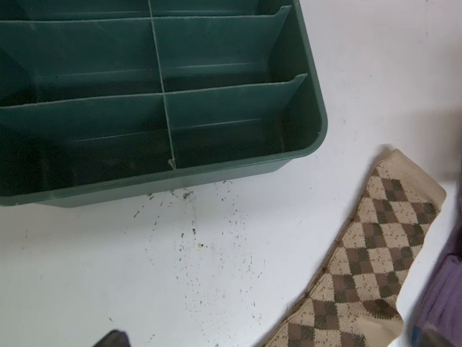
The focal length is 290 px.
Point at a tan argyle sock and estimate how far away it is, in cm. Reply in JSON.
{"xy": [343, 322], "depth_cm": 27.3}
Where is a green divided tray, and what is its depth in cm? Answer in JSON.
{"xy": [128, 58], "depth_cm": 26.0}
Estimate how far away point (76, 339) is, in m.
0.229
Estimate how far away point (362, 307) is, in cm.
27.6
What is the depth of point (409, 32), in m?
0.379
